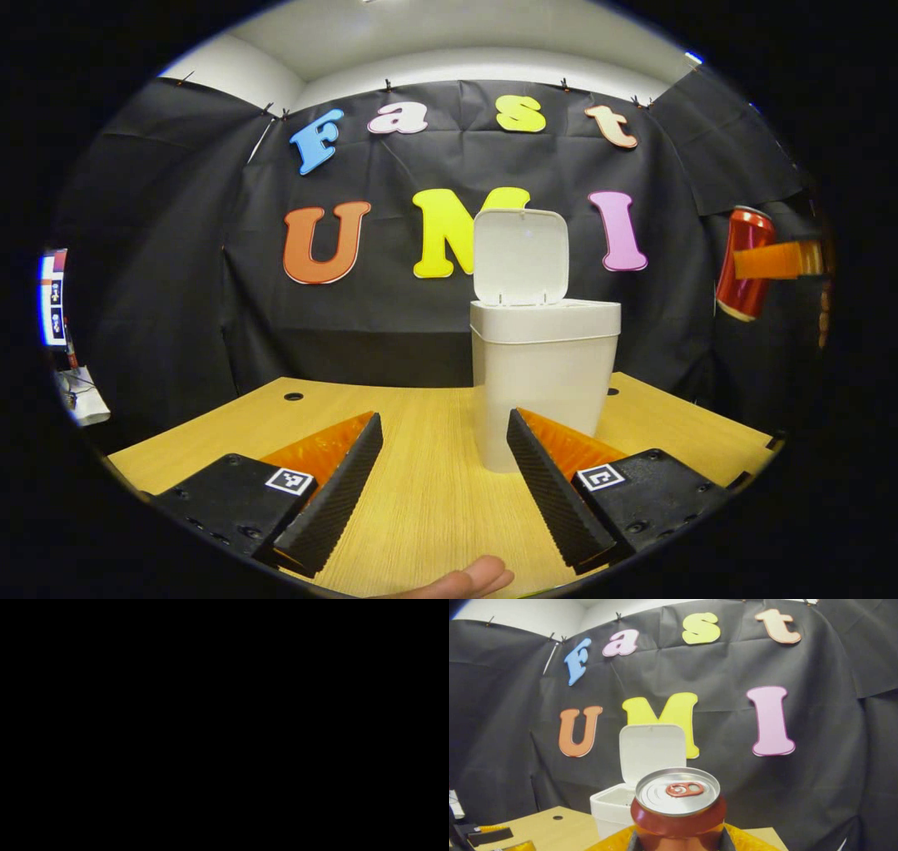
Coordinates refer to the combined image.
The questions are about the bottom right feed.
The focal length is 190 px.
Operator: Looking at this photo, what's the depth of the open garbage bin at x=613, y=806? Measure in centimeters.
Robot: roughly 31.9 cm
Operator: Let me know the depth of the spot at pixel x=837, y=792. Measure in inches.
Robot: roughly 19.2 in
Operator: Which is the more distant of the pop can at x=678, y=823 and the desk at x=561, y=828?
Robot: the desk
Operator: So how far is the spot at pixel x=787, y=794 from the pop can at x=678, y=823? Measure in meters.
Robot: roughly 0.713 m
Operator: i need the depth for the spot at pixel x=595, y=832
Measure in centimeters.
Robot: roughly 61.2 cm
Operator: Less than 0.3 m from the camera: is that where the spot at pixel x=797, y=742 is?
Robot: no
